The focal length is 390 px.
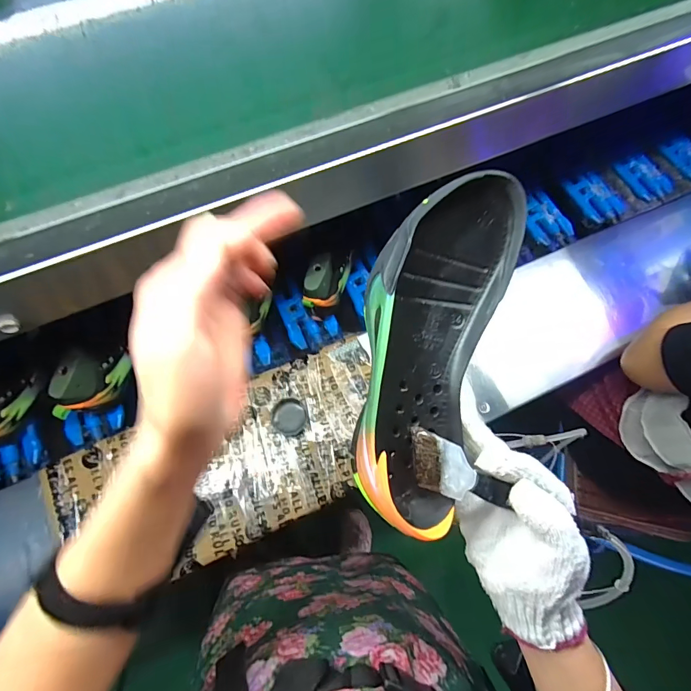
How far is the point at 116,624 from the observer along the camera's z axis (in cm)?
24.4

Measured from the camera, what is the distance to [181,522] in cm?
24.7

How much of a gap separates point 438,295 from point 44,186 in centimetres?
36.1

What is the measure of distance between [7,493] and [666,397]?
43.79 inches

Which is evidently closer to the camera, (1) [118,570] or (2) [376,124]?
(1) [118,570]

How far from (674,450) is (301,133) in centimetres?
73.4

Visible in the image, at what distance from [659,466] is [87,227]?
0.87 meters

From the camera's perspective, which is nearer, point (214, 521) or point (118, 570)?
point (118, 570)

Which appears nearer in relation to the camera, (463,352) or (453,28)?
(463,352)

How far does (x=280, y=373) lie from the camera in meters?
0.67

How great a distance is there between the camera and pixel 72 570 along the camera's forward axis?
0.22 meters

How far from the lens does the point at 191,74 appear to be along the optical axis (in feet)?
1.28

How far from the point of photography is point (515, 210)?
0.27m

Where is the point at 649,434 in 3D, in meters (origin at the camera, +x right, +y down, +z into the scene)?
(0.523, 0.153, 0.665)

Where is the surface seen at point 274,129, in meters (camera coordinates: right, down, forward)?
(-0.069, -0.211, 0.378)

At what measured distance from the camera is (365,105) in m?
0.39

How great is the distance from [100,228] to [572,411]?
909 millimetres

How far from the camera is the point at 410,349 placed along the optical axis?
0.28 meters

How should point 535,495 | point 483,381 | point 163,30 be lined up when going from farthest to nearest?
point 483,381 → point 163,30 → point 535,495

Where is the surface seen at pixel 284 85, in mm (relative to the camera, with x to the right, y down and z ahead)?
(-62, -263, 391)

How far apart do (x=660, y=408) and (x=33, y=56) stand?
0.97 m

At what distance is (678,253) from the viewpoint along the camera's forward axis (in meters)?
1.24

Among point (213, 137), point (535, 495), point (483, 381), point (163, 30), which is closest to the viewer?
point (535, 495)
